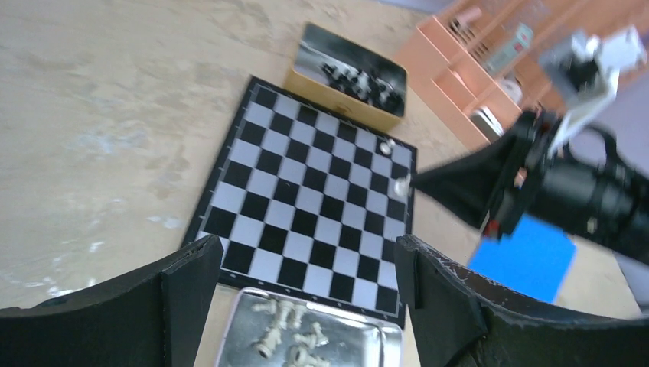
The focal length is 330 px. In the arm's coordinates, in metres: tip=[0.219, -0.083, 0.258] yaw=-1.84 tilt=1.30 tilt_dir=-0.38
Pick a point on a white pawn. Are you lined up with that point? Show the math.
White pawn: pixel (301, 309)
Where the gripper would land if it went straight down: (234, 300)
Error right in the image ≈ 0.072 m
Error up in the image ≈ -0.007 m
Image right, in the arm's axes = (cos(yaw), sin(yaw)) = (cos(-1.84), sin(-1.84)) = (-0.266, -0.964)
Image up, in the arm's axes = (-sin(yaw), cos(yaw)) = (0.964, -0.266)
Move = error right × image right + error up × image up = 0.072 × (-0.266, -0.964) + (-0.007) × (0.964, -0.266) = (-0.026, -0.068) m
New position = tip + move = (0.219, -0.083) + (-0.026, -0.068) = (0.193, -0.151) m
Length of the move = √((-0.026)² + (-0.068)²) = 0.073 m
Lined up (within 0.02 m)? 0.073 ≥ 0.02, so no
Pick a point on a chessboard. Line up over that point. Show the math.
Chessboard: pixel (303, 210)
Where the gripper would land if it went straight down: (234, 300)
Error right in the image ≈ 0.069 m
Error up in the image ≈ 0.109 m
Image right, in the arm's axes = (cos(yaw), sin(yaw)) = (cos(-1.84), sin(-1.84)) = (-0.266, -0.964)
Image up, in the arm's axes = (-sin(yaw), cos(yaw)) = (0.964, -0.266)
Move = error right × image right + error up × image up = 0.069 × (-0.266, -0.964) + 0.109 × (0.964, -0.266) = (0.087, -0.096) m
New position = tip + move = (0.219, -0.083) + (0.087, -0.096) = (0.306, -0.179) m
Length of the move = √(0.087² + (-0.096)²) = 0.130 m
Lined up already (within 0.02 m)? 0.130 ≥ 0.02, so no
